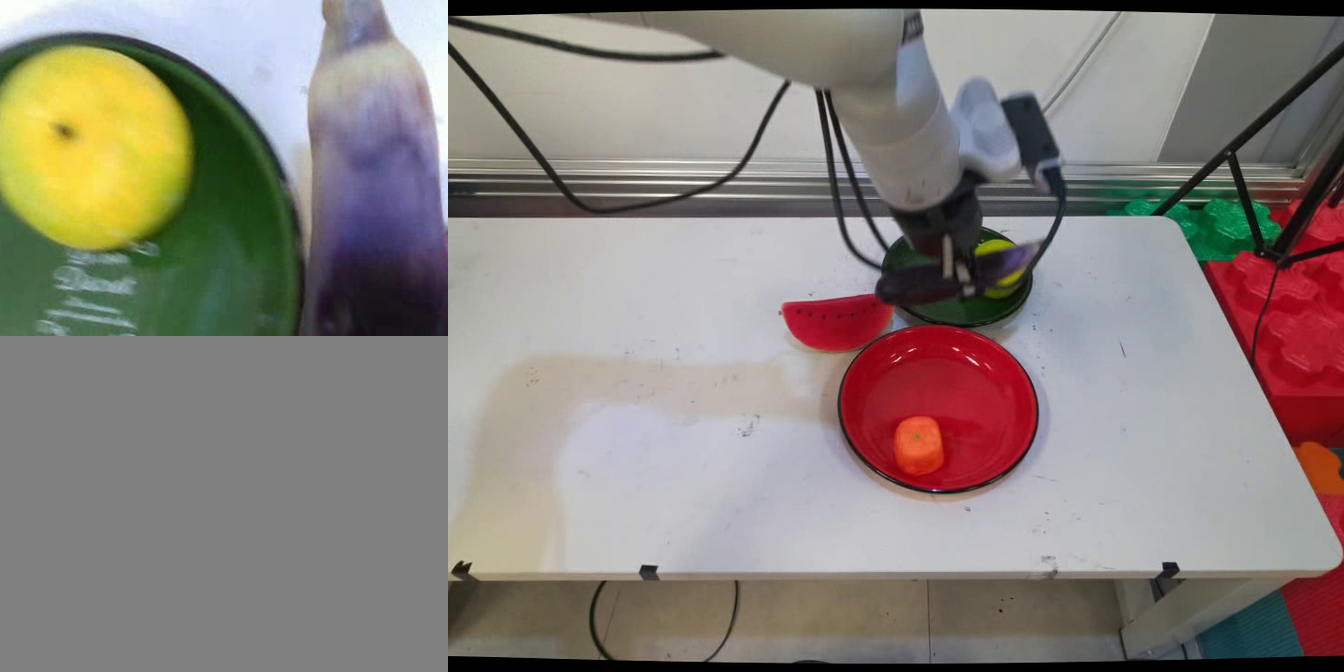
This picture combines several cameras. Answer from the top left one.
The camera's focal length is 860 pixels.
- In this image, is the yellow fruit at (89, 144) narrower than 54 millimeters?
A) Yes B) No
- B
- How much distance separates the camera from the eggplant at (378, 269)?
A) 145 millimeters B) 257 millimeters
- A
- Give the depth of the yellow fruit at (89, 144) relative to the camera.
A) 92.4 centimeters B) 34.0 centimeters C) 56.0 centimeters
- B
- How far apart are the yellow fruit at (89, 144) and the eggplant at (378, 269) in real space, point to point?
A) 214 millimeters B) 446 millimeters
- A
